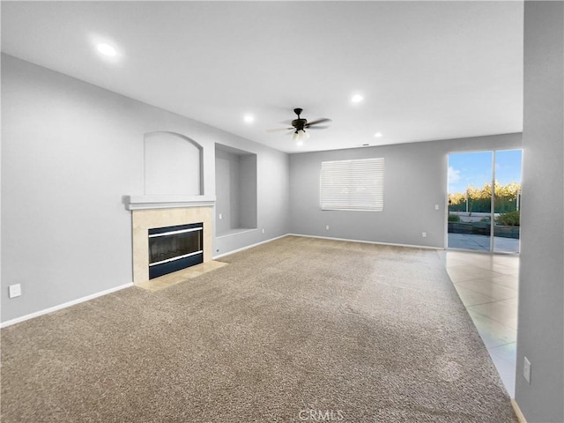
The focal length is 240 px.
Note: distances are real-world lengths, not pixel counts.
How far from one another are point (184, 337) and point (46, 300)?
1861mm

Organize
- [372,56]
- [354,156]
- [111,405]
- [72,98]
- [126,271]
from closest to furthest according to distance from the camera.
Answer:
[111,405] < [372,56] < [72,98] < [126,271] < [354,156]

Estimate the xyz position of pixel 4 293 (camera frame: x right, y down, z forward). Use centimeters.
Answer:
(-285, 84, 245)

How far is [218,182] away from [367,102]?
397 cm

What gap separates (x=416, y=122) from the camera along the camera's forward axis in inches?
182

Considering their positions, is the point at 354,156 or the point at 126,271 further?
the point at 354,156

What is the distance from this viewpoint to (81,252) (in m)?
3.03

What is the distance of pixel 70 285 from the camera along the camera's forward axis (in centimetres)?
295

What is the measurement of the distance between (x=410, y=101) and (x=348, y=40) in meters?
1.92

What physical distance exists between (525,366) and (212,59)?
3.49 metres

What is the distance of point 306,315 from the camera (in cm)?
270

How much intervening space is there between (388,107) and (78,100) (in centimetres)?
438

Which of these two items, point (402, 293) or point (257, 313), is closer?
point (257, 313)

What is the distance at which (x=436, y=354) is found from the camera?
2025mm

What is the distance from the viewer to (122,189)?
136 inches

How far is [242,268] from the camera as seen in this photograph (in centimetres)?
449

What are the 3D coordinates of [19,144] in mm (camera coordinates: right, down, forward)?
(-2784, -716, 2525)

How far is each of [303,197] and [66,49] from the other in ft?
20.9

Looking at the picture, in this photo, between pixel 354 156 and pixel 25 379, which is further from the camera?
pixel 354 156

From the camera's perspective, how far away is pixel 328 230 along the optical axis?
7609 millimetres

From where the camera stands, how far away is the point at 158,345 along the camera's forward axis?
7.06 ft

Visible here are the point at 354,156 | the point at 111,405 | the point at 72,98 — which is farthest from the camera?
the point at 354,156

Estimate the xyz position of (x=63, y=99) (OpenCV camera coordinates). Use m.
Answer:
(-2.62, -1.35, 2.85)
